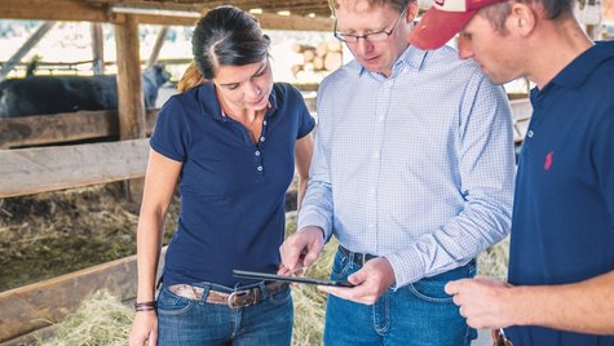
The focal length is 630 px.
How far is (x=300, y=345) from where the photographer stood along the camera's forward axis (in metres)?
4.25

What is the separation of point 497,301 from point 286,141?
119 cm

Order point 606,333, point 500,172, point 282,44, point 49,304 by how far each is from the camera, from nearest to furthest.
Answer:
1. point 606,333
2. point 500,172
3. point 49,304
4. point 282,44

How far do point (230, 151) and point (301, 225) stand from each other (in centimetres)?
36

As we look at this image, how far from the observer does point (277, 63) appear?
22623 millimetres

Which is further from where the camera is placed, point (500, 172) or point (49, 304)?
point (49, 304)

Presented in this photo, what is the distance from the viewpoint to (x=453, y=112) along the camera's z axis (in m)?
1.90

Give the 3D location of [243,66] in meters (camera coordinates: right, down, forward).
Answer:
(-0.22, -0.36, 2.12)

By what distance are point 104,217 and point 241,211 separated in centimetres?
570

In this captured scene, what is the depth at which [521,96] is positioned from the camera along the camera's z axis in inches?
534

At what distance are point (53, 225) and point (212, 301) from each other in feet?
18.3

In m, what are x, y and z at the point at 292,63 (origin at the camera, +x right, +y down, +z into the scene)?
(-0.48, -3.69, 21.08)

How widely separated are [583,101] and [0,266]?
5880 millimetres

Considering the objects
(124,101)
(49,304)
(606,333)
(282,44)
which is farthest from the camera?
(282,44)

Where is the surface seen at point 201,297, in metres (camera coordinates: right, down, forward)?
(-0.37, 0.43, 2.17)

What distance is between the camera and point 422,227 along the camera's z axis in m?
1.97

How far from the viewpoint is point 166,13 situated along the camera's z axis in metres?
7.96

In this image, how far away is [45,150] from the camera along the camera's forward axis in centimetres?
395

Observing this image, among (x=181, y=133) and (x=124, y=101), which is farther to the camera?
(x=124, y=101)

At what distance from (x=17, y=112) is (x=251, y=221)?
26.6ft

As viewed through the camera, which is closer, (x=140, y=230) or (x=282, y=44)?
(x=140, y=230)

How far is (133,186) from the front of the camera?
8.01m

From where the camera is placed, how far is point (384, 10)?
190 centimetres
